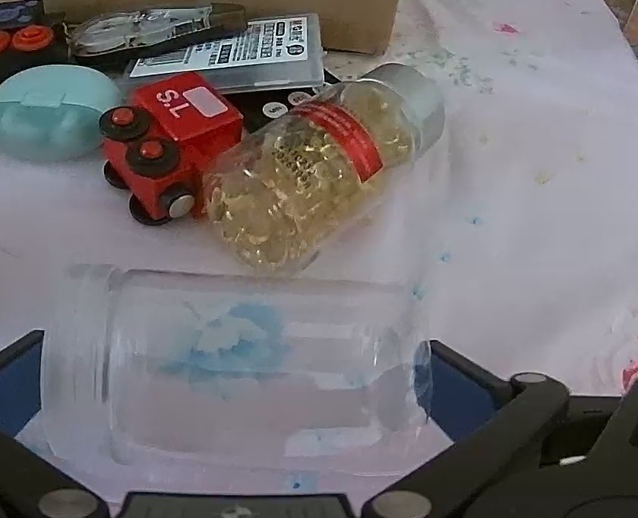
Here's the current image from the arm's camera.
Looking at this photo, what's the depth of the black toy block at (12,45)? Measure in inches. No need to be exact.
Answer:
Approximately 8 inches.
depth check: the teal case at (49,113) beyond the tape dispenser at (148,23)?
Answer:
no
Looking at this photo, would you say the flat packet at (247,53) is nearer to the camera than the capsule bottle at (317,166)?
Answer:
no
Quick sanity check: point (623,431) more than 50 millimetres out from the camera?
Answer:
yes
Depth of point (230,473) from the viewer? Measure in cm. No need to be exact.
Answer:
About 15 centimetres.
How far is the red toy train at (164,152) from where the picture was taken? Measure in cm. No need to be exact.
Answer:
Estimated at 18 centimetres.
